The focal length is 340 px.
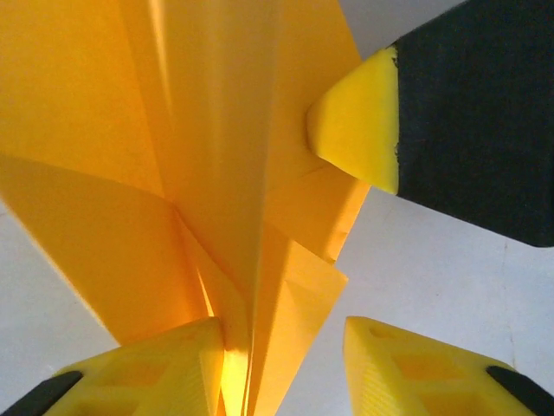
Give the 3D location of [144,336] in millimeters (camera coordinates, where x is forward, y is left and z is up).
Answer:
(103, 40, -39)

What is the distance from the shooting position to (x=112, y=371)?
0.064m

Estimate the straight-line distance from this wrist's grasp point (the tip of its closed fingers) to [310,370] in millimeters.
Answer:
52

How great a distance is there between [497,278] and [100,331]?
0.605 feet

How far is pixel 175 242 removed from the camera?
0.343 feet

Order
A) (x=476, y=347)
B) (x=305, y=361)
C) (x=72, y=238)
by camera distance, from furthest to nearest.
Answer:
1. (x=476, y=347)
2. (x=305, y=361)
3. (x=72, y=238)

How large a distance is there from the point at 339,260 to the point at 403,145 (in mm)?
65

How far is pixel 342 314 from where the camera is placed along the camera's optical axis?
137mm

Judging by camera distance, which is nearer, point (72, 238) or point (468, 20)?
point (468, 20)

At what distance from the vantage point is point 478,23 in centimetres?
6.6

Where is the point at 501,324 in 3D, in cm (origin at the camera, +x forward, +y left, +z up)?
(18.5, -12.3, -6.4)

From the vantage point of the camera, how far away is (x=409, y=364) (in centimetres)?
7.0

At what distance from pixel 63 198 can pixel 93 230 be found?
1.1cm

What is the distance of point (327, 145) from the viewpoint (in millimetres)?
98

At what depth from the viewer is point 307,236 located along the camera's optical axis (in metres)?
0.113

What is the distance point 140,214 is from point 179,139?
2.5 centimetres

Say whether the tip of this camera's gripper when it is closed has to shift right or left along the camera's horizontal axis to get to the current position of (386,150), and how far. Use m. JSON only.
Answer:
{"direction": "right", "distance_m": 0.024}

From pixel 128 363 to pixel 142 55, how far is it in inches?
3.13

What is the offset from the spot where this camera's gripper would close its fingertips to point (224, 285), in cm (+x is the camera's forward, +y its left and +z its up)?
(1.0, 1.8, 1.1)

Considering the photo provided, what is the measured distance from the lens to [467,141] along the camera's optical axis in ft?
0.233

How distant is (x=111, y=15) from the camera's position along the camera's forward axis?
9.1cm

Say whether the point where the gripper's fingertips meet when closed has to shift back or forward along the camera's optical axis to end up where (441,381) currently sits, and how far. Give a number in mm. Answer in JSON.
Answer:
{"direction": "back", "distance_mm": 34}

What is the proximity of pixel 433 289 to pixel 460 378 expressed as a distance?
0.104 meters

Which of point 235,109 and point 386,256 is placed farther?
point 386,256

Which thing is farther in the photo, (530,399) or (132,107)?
(132,107)

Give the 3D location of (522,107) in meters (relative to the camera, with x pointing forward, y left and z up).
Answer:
(0.066, -0.048, 0.020)

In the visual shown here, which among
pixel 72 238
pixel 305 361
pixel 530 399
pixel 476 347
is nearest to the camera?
pixel 530 399
